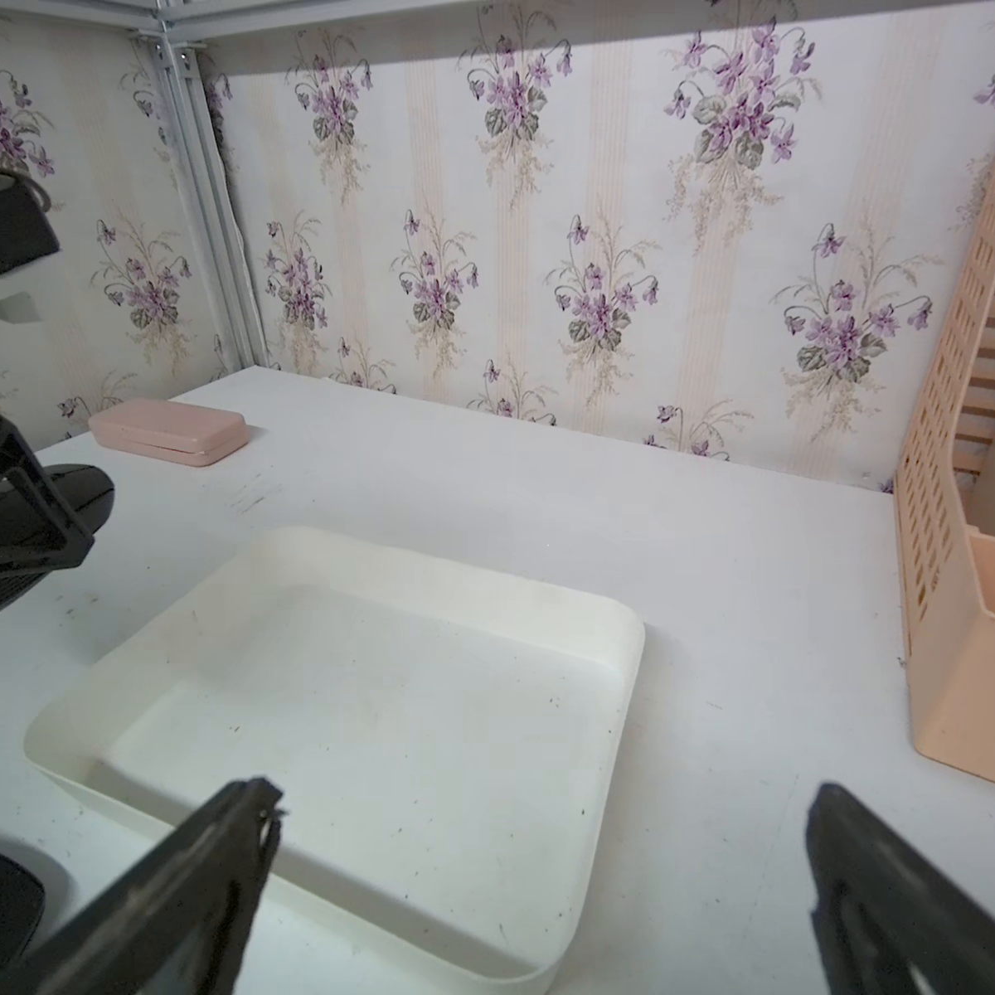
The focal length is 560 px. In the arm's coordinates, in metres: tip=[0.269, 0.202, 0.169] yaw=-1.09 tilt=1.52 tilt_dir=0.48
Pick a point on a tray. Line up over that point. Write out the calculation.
Tray: at (419, 689)
Going straight down, the gripper lands: below the image
Offset right in the image ≈ -0.065 m
Offset up in the image ≈ 0.174 m
Image right, in the arm's axes = (cos(yaw), sin(yaw)) = (cos(-1.09), sin(-1.09)) = (0.462, -0.887)
Image up, in the arm's axes = (-sin(yaw), cos(yaw)) = (0.887, 0.462)
Move = offset right × image right + offset up × image up = -0.065 × (0.462, -0.887) + 0.174 × (0.887, 0.462) = (0.124, 0.138) m
New position = tip + move = (0.269, 0.202) + (0.124, 0.138) = (0.393, 0.340) m
Distance to move = √(0.124² + 0.138²) = 0.186 m
Lined up already (within 0.02 m)? 0.186 ≥ 0.02, so no
